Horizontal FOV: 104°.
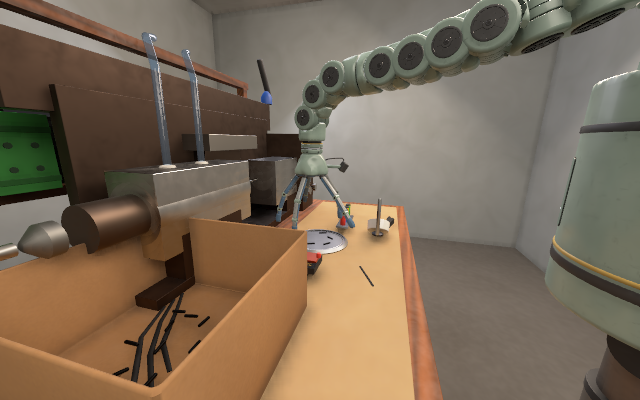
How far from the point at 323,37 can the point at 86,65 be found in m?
2.81

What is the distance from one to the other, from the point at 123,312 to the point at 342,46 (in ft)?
10.26

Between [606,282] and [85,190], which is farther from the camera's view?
[85,190]

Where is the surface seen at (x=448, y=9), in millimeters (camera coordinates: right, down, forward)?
(1305, -1935, 2531)

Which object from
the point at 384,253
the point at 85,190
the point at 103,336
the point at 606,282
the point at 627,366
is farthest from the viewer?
the point at 384,253

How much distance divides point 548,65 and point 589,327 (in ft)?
7.64

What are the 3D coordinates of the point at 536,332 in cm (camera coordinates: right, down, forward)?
(137.5, 84.1, 158.2)

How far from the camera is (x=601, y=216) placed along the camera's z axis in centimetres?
34.0

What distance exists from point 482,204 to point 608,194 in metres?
2.91

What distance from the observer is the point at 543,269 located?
233.2cm

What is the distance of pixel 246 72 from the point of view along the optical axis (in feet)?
10.61

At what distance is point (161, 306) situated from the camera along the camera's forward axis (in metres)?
0.65

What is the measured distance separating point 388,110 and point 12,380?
10.179 ft

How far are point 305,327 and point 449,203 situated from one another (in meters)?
2.82

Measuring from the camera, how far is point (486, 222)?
2.88m

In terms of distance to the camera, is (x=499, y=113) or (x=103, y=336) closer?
(x=103, y=336)

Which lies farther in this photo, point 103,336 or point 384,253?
point 384,253

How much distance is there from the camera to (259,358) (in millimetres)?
417

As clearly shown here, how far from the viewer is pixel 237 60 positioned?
3229mm

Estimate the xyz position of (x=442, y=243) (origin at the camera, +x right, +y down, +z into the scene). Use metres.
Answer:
(1.448, 0.514, 2.946)

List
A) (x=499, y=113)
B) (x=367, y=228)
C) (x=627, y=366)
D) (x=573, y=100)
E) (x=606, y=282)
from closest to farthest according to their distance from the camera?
(x=606, y=282) → (x=627, y=366) → (x=367, y=228) → (x=573, y=100) → (x=499, y=113)

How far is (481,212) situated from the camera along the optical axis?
2.87m

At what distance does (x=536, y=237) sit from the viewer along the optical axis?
247.7 cm
